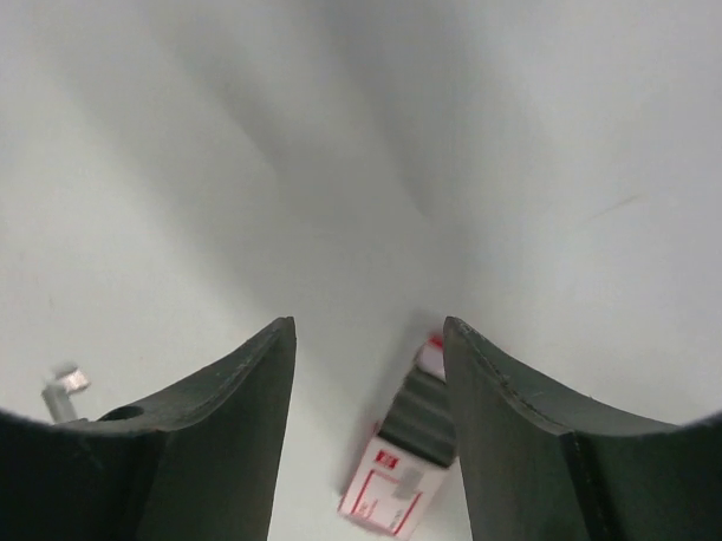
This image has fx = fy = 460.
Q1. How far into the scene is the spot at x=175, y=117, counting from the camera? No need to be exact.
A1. Roughly 19 centimeters from the viewpoint.

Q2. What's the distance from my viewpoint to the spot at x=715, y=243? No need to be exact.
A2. Approximately 14 centimeters.

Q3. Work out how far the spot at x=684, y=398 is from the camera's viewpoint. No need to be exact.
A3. Around 17 centimeters.

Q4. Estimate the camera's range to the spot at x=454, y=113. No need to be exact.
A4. The spot at x=454, y=113 sits about 15 centimeters away.

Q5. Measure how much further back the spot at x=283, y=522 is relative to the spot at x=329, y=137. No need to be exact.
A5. Around 12 centimeters deeper.

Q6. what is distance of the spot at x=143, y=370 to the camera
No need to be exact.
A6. 27 centimeters from the camera.

